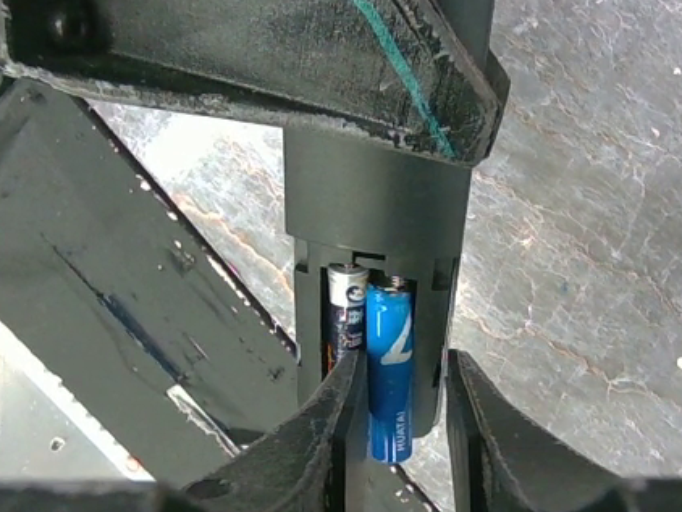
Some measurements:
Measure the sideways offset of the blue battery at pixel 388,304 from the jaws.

Left 0.3 cm

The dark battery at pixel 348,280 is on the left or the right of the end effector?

Left

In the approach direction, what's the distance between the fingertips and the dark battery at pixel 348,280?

Roughly 0.6 cm

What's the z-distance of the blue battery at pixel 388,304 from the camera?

Roughly 13.3 cm

